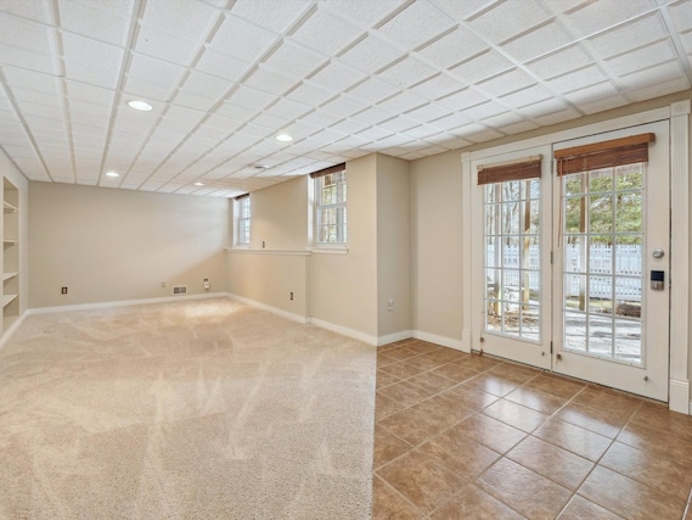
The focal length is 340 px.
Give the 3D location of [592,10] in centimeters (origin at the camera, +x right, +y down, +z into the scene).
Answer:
(122, -123, 171)

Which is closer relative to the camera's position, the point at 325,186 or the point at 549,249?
the point at 549,249

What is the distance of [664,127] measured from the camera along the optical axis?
265 cm

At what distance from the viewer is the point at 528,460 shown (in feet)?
6.44

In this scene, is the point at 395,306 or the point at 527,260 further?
the point at 395,306

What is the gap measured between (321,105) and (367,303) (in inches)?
95.4

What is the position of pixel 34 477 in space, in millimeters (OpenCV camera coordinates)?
(-1591, 1111, 1721)

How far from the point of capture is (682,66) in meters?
2.21

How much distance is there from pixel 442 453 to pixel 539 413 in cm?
99

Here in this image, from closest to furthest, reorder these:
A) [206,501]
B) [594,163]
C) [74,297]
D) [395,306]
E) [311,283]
[206,501]
[594,163]
[395,306]
[311,283]
[74,297]

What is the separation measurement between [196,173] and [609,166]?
5185 mm

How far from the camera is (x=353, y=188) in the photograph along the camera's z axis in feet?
14.8

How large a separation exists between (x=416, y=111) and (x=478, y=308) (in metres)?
2.20

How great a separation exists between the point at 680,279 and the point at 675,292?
104 millimetres

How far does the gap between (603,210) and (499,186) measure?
0.97 metres

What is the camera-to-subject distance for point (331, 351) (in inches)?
154

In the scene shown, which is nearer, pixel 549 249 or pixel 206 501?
pixel 206 501

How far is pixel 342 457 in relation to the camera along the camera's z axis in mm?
1959

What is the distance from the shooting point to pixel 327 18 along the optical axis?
1.73m

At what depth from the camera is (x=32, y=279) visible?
5920mm

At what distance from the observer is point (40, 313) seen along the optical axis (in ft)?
19.4

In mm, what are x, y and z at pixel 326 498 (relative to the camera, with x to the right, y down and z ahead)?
(-94, 1137, 1632)

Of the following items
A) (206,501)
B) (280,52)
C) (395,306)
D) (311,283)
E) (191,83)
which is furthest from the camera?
(311,283)
